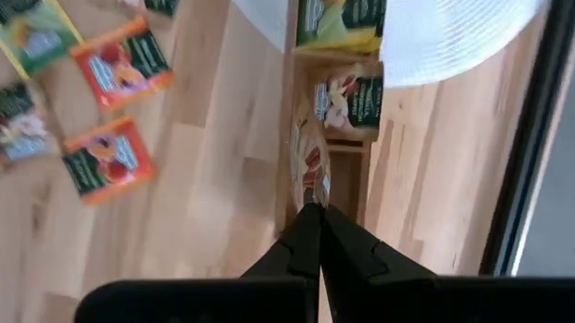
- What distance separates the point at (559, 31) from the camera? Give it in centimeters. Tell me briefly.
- From the lens, the point at (559, 31) is about 30.3 centimeters away.
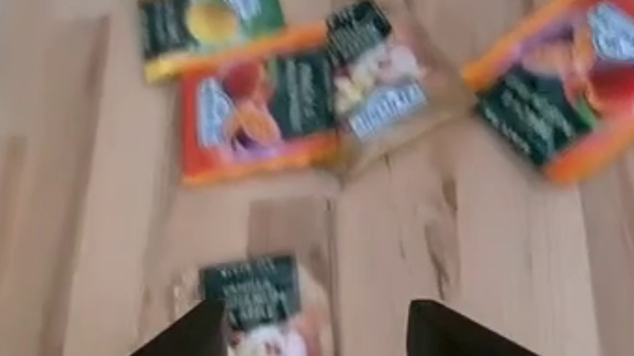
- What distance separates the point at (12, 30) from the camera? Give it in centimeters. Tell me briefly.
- From the lens, the point at (12, 30) is about 35.4 centimeters away.
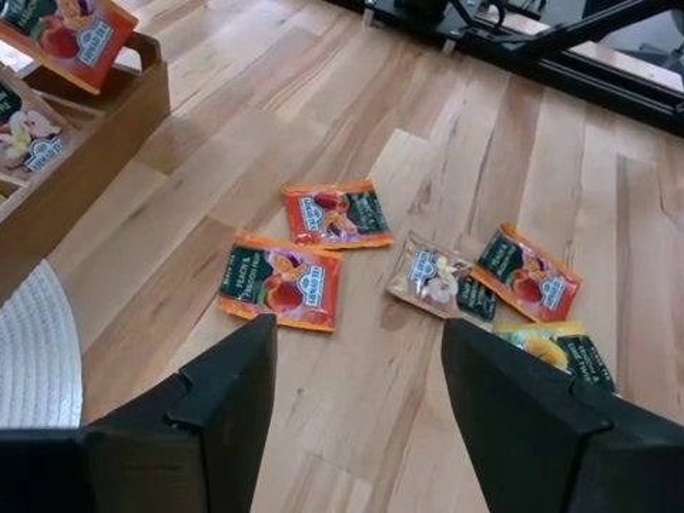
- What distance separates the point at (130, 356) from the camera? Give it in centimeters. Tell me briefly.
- From the lens, the point at (130, 356) is about 25.7 centimeters away.
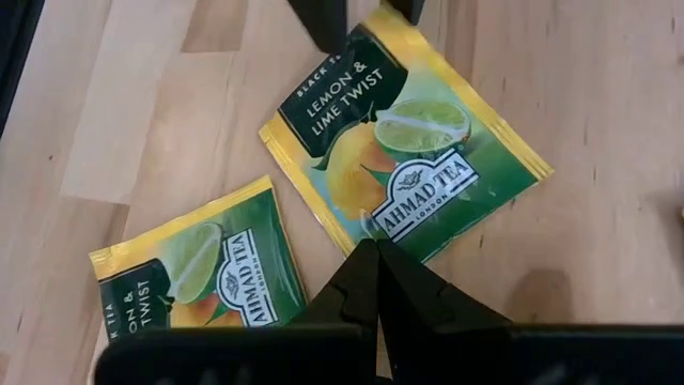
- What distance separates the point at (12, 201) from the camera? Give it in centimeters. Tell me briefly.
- From the lens, the point at (12, 201) is about 14.4 centimeters away.
